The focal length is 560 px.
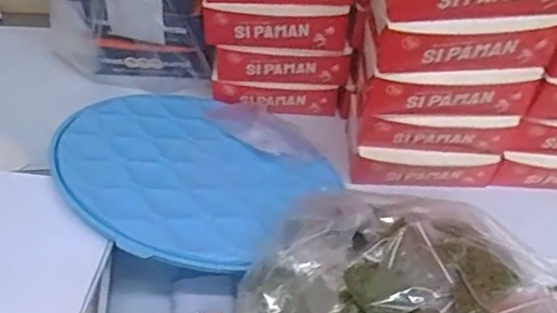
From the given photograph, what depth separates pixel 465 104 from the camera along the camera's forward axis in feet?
2.02

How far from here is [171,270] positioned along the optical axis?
604 millimetres

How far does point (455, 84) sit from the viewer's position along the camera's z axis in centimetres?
59.6

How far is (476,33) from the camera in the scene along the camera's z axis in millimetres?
549

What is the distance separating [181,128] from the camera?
0.70m

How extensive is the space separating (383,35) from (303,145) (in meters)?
0.21

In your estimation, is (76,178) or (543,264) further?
(76,178)

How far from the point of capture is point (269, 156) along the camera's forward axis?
2.254 ft

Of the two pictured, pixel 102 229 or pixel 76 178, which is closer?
pixel 102 229

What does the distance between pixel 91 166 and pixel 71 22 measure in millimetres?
340

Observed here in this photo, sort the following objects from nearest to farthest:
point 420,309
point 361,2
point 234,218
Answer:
point 420,309, point 234,218, point 361,2

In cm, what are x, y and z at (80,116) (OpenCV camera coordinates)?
(-23.6, -4.8, 66.4)

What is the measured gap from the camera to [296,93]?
77.7cm

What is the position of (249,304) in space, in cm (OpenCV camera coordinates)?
(-2.4, 12.6, 47.6)

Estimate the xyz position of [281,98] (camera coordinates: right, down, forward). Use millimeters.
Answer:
(4, -81, 780)

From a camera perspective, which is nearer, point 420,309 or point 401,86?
point 420,309

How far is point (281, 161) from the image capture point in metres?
0.68

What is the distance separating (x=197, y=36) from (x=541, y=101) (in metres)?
0.46

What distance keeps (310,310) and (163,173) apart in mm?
232

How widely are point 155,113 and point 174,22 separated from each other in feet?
0.49

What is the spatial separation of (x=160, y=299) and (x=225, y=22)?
336 millimetres

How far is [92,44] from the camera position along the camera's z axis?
0.83 metres

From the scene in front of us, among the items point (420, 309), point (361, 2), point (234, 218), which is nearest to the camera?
point (420, 309)
